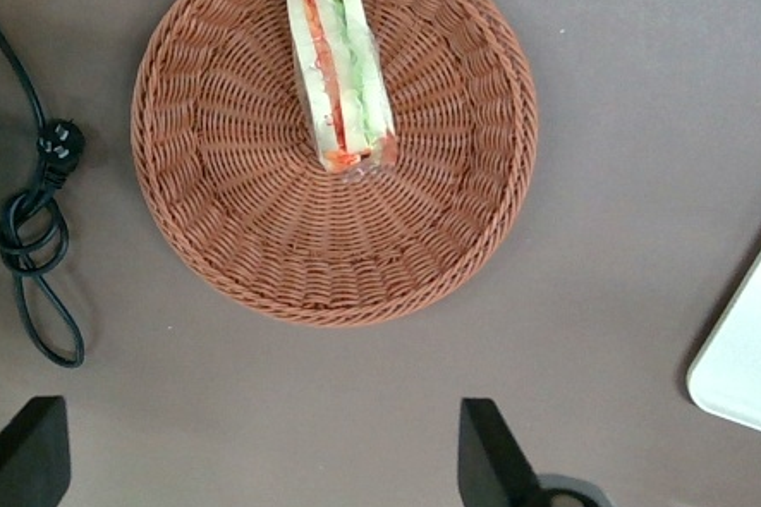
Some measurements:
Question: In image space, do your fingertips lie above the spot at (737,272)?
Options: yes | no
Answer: no

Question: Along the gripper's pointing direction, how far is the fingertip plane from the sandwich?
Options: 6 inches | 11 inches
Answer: 11 inches

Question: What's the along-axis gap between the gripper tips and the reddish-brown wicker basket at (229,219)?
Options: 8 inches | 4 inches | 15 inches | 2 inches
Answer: 15 inches

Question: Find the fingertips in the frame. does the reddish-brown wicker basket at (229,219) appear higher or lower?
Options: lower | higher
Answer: higher

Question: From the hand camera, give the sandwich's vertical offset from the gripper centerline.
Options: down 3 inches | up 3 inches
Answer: up 3 inches

